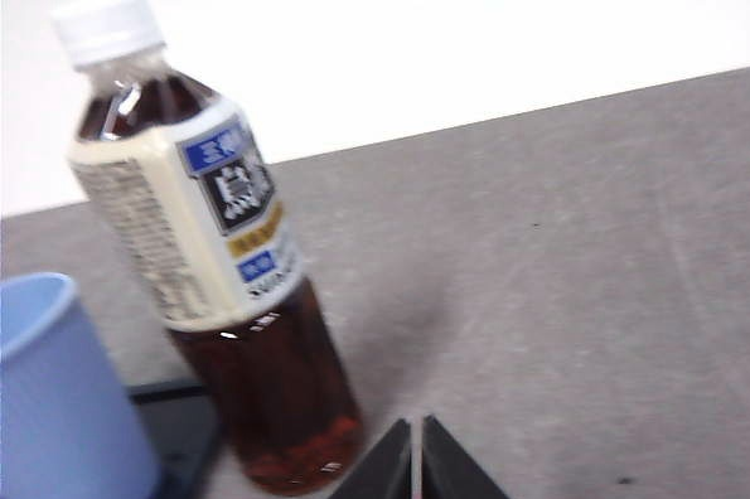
Q1. If a horizontal line swept down the image from its top edge, which would it touch first, the dark bottle at pixel <164, 154> or the blue cup?
A1. the dark bottle

Q2. Is there more horizontal room between the blue cup and the left edge of the photo than between it and the right edge?
A2. no

Q3. Which side border of the image, right or left, has less space between it and the blue cup?
A3. left

Q4. Does a leftward nudge carry the dark bottle at pixel <164, 154> away from the centre or toward the centre of the image?
A4. away from the centre

